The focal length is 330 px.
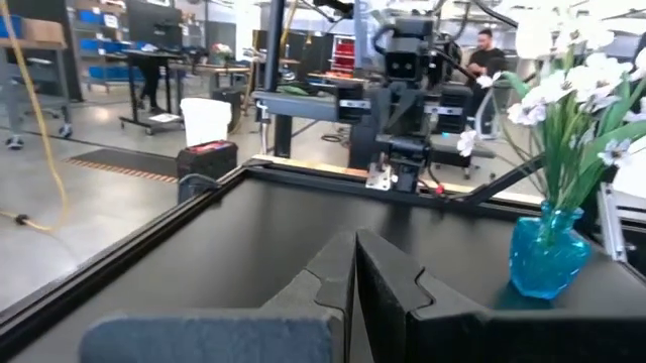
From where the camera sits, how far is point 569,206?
0.389 m

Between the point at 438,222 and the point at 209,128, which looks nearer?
the point at 438,222

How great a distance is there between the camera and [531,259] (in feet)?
1.372

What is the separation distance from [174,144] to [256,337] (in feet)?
13.426

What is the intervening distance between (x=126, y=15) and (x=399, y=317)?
471.3 cm

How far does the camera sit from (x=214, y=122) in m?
3.091

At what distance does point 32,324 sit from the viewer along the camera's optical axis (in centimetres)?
30.9

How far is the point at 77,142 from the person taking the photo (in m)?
3.480

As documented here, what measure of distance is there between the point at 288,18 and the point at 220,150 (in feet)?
5.208

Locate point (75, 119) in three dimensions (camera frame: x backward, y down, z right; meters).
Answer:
(-4.211, -0.848, -3.266)

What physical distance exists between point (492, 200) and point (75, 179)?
304.8 centimetres

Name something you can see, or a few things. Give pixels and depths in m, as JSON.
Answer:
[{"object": "blue vase", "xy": [546, 256], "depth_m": 0.404}]

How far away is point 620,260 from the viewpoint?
0.555m

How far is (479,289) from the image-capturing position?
44.0 centimetres

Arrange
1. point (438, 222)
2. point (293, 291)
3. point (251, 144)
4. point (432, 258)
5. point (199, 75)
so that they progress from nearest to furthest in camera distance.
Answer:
point (293, 291), point (432, 258), point (438, 222), point (251, 144), point (199, 75)

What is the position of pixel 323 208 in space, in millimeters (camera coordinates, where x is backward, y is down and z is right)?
(-633, 46, -5)

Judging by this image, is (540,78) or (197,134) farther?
(197,134)

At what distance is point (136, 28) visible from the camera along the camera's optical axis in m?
3.781
